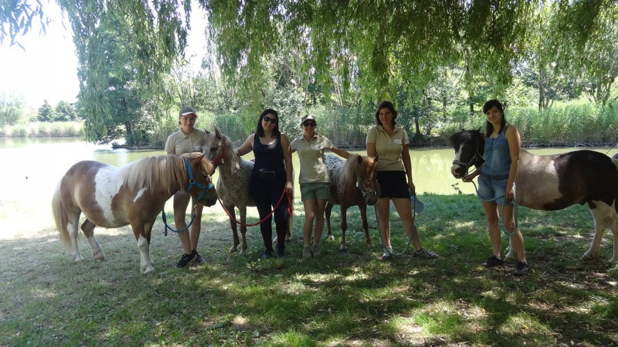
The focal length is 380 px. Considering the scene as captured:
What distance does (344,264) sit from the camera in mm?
4230

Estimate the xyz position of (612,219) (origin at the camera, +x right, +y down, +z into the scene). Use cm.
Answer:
(322, 49, 402)

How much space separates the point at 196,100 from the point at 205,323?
23.5 m

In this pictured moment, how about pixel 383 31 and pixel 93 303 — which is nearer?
pixel 93 303

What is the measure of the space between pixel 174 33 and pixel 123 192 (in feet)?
6.12

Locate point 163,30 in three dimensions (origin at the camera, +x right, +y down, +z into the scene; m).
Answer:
(-1.63, -1.60, 4.25)

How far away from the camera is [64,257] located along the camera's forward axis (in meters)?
4.77

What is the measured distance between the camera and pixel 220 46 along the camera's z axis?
4586 mm

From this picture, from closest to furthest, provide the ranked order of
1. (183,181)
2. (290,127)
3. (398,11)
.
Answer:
(183,181) < (398,11) < (290,127)

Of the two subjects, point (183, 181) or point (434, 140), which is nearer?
point (183, 181)

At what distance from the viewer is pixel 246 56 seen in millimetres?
4766

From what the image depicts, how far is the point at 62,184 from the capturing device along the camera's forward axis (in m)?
4.44

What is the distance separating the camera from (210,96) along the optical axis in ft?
80.4

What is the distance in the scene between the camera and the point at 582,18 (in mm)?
4922

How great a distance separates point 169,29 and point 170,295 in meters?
2.86

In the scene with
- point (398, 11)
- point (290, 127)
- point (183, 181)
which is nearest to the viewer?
point (183, 181)

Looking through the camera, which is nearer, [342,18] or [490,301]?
[490,301]

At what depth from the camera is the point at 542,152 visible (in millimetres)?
16969

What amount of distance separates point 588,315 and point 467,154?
5.61 ft

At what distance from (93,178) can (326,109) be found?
1754cm

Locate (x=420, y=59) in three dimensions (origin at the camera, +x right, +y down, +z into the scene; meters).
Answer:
(1.64, -1.67, 5.56)

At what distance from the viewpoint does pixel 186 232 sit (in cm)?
426

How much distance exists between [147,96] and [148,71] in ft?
0.89
